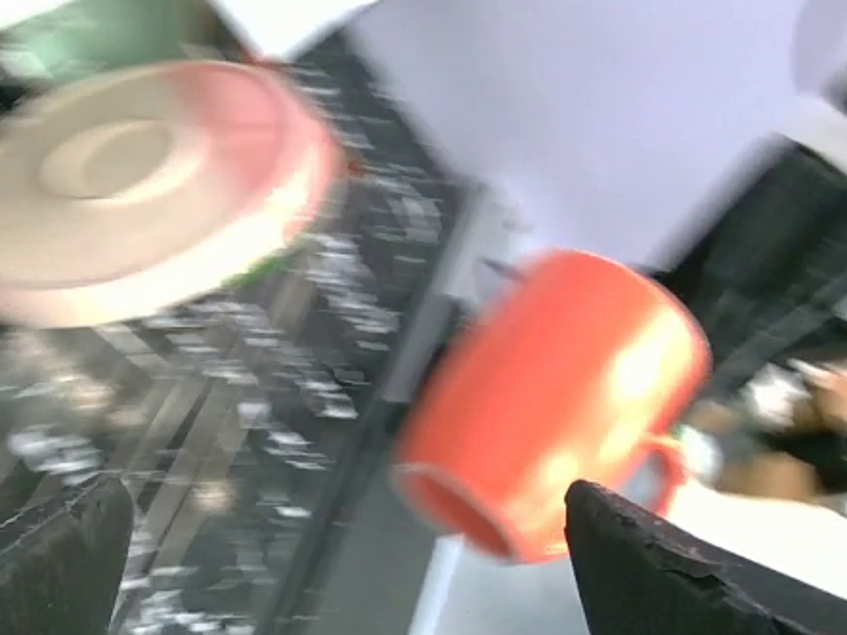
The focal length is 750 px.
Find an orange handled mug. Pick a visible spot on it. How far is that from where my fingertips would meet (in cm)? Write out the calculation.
Where the fingertips would meet: pixel (348, 490), depth: about 14.9 cm
Orange handled mug: pixel (557, 391), depth: about 26.6 cm
Ahead = object depth - fingertip depth = 26.6 - 14.9 = 11.7 cm
Right of the fingertips: about 7.3 cm
Down from the fingertips: about -2.0 cm
Straight-line distance = sqrt(ahead^2 + right^2 + down^2) = sqrt(11.7^2 + 7.3^2 + (-2.0)^2) = 13.9 cm
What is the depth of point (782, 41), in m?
0.717
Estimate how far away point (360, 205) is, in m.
0.726
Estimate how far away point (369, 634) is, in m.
0.604
